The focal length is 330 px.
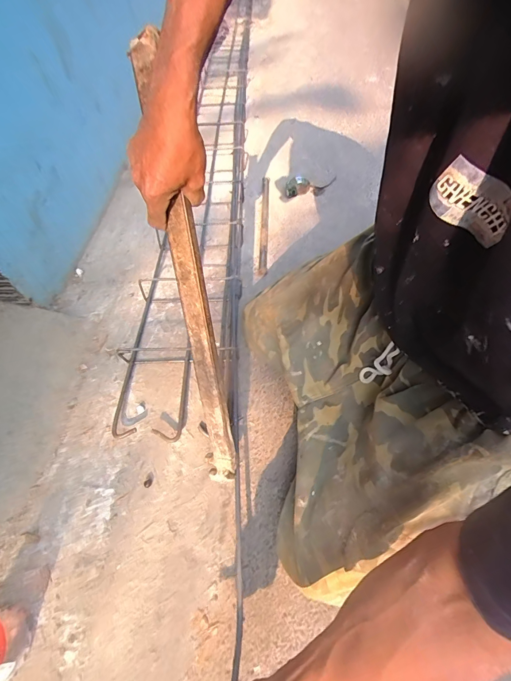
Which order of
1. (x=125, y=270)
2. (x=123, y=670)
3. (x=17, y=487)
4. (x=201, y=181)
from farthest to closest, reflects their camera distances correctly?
(x=125, y=270)
(x=17, y=487)
(x=123, y=670)
(x=201, y=181)

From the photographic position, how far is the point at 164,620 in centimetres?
49.7

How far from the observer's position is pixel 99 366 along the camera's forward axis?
0.75 meters

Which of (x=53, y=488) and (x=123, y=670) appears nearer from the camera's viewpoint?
(x=123, y=670)

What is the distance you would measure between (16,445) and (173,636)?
43.3cm

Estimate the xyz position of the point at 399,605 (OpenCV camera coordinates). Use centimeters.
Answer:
(11.6, 21.4, 27.0)

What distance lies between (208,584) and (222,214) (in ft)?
3.32

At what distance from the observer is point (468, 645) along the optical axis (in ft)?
0.76

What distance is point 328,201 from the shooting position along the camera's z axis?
3.712 ft

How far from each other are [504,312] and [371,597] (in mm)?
264

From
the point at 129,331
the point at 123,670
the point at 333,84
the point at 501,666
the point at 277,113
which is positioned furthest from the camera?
the point at 333,84

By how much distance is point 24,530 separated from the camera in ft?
1.84

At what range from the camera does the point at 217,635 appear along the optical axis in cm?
49.0

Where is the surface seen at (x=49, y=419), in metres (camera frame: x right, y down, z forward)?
(-0.414, 0.159, 0.671)

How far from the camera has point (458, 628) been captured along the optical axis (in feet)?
0.78

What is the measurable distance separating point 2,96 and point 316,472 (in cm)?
98.2

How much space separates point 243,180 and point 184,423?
3.199ft

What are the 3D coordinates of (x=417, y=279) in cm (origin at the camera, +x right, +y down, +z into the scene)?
(14.0, -5.3, 28.8)

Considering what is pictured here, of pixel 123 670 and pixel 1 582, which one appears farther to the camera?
pixel 1 582

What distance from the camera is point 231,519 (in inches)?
22.72

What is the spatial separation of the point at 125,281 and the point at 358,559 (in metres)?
0.83

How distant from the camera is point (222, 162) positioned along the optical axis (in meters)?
1.39

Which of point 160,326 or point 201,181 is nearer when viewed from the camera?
point 201,181
